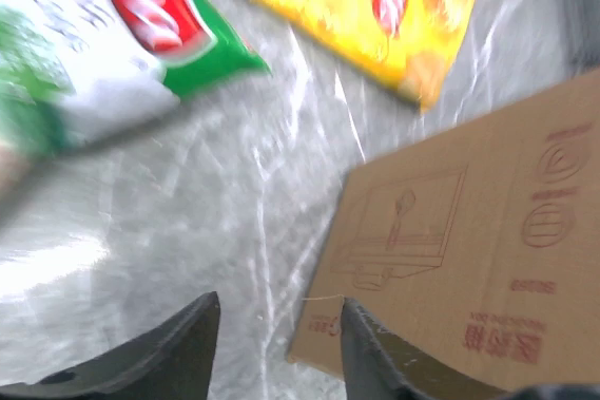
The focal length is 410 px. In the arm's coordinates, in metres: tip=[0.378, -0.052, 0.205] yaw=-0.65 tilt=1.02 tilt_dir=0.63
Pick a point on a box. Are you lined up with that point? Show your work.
Box: pixel (482, 237)
Spot straight below the gripper: (184, 295)
Gap right in the picture ≈ 0.118 m
Gap up in the picture ≈ 0.033 m
Picture right, in the arm's axes = (cos(yaw), sin(yaw)) = (cos(-0.65), sin(-0.65)) = (0.796, -0.605)
Picture up, in the arm's axes = (-sin(yaw), cos(yaw)) = (0.605, 0.796)
Move = gap right × picture right + gap up × picture up = 0.118 × (0.796, -0.605) + 0.033 × (0.605, 0.796) = (0.114, -0.045) m
Target = tip + move = (0.378, -0.052) + (0.114, -0.045) = (0.492, -0.097) m
Length of the move = √(0.114² + (-0.045)²) = 0.123 m
Lined up (within 0.02 m)? 0.123 ≥ 0.02, so no
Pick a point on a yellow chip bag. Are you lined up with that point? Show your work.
Yellow chip bag: pixel (405, 41)
Spot straight below the gripper: (184, 295)
Gap right in the picture ≈ 0.200 m
Gap up in the picture ≈ 0.250 m
Picture right, in the arm's axes = (cos(yaw), sin(yaw)) = (cos(-0.65), sin(-0.65)) = (0.796, -0.605)
Picture up, in the arm's axes = (-sin(yaw), cos(yaw)) = (0.605, 0.796)
Move = gap right × picture right + gap up × picture up = 0.200 × (0.796, -0.605) + 0.250 × (0.605, 0.796) = (0.310, 0.078) m
Target = tip + move = (0.378, -0.052) + (0.310, 0.078) = (0.688, 0.026) m
Length of the move = √(0.310² + 0.078²) = 0.320 m
Lined up (within 0.02 m)? 0.320 ≥ 0.02, so no
